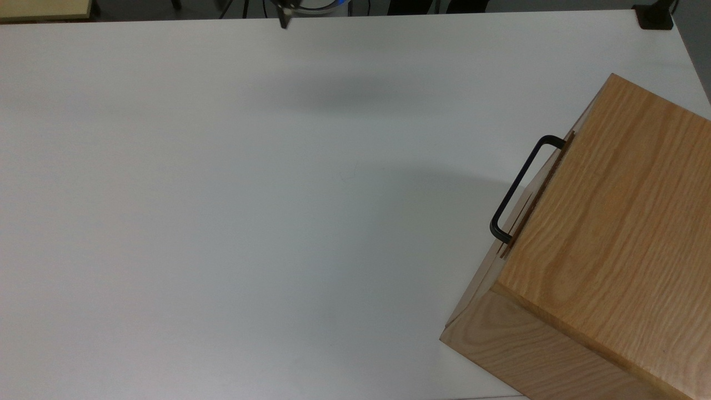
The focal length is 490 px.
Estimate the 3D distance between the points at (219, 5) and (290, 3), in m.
0.119
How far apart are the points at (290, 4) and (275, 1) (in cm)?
2.0
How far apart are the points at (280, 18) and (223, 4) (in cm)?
9.3
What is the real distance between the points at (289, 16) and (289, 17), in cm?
0.1
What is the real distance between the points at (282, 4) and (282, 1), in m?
0.004
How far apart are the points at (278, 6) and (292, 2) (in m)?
0.026
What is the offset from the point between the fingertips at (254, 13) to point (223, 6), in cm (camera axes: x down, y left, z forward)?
-1.1, 4.2, 0.2
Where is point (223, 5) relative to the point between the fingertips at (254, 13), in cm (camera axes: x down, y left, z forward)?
-1.1, 4.2, 0.2
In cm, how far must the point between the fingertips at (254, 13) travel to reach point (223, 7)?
4.4
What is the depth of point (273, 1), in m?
0.608
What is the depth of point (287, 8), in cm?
62.1
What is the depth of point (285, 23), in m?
0.645
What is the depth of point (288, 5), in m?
0.613
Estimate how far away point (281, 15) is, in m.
0.628
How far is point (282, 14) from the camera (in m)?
0.630
